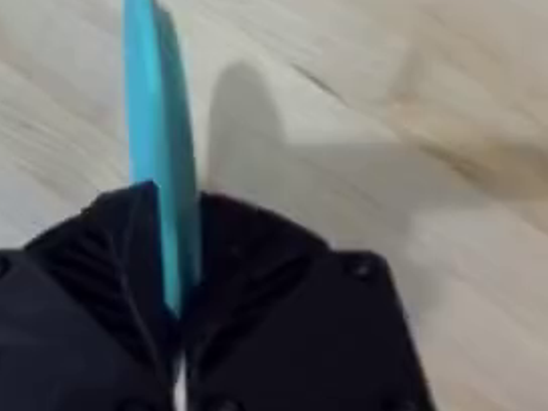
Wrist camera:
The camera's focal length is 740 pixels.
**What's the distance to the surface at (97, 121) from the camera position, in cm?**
It's roughly 40.7 cm from the lens.

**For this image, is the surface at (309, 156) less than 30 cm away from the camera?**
Nope

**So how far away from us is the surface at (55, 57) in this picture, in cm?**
Looks like 40.4 cm.

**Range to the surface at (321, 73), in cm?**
The surface at (321, 73) sits about 40.9 cm away.

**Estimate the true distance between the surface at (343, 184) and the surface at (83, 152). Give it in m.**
Close to 0.146 m.

